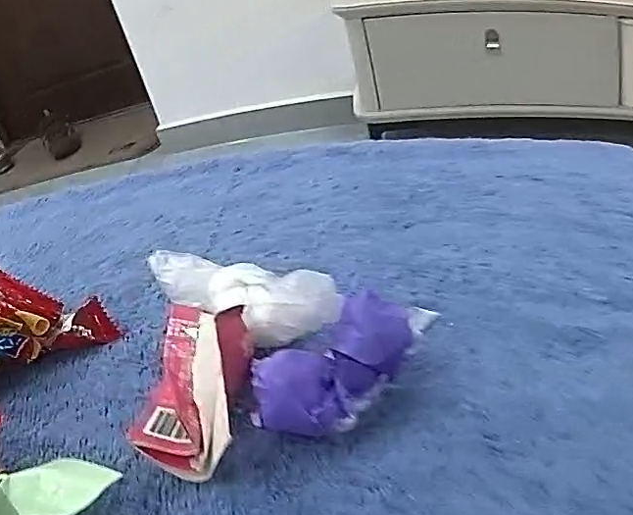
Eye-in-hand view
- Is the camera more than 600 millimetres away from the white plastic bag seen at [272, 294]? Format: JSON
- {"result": false}
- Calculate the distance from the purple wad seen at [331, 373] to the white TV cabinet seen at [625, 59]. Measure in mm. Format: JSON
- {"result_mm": 1374}
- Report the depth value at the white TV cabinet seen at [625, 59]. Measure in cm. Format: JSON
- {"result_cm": 124.1}
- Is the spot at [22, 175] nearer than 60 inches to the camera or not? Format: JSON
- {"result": false}
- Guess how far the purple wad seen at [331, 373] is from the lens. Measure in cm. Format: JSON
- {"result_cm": 21.0}
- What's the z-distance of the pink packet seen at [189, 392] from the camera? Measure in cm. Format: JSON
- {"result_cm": 21.5}
